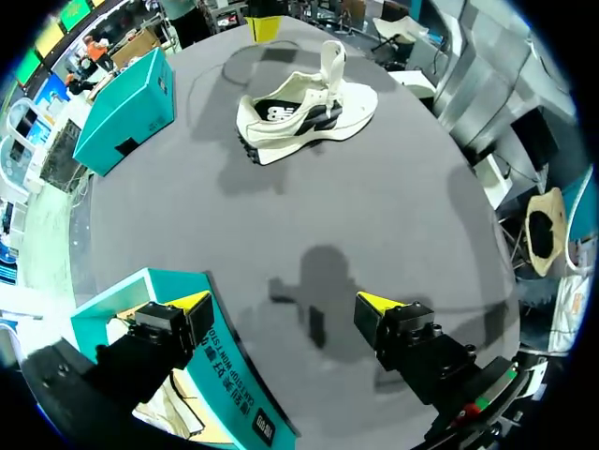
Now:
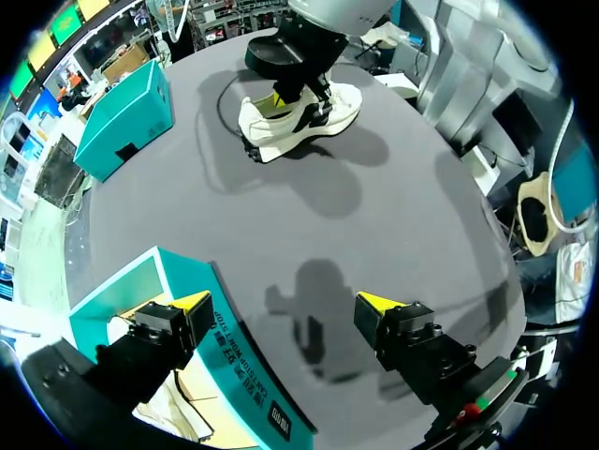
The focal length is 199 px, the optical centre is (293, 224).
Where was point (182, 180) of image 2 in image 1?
[180, 180]
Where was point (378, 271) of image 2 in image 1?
[377, 291]
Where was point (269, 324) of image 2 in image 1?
[261, 336]
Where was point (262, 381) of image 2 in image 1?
[250, 390]
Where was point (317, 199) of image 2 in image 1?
[319, 210]
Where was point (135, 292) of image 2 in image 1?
[133, 297]
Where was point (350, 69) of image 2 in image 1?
[364, 64]
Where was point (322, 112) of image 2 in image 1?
[330, 114]
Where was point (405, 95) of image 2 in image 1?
[421, 94]
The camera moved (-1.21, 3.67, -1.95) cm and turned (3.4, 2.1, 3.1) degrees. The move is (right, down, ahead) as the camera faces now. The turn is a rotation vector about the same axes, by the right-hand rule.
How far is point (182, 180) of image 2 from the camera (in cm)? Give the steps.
Match in image 1: (180, 180)
Lens distortion: too large to triangulate
Depth ≈ 36.0 cm
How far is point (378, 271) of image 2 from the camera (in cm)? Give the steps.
Match in image 1: (377, 291)
Lens distortion: too large to triangulate
Depth ≈ 29.3 cm
